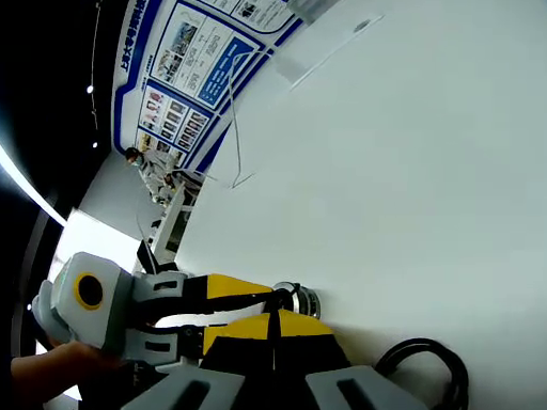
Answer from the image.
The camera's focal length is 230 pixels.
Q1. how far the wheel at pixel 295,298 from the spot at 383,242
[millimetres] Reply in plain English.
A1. The distance is about 63 millimetres.

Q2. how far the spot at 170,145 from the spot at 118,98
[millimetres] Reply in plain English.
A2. The distance is about 1246 millimetres.

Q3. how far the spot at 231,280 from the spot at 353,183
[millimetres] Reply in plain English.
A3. The distance is about 114 millimetres.

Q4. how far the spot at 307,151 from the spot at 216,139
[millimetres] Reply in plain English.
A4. The distance is about 3215 millimetres.

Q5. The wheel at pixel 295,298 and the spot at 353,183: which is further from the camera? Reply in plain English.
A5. The farther one is the spot at 353,183.

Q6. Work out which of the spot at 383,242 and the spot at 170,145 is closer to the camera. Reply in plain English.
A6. I'd say the spot at 383,242.

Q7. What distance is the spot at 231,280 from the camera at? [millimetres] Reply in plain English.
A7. About 150 millimetres from the camera.

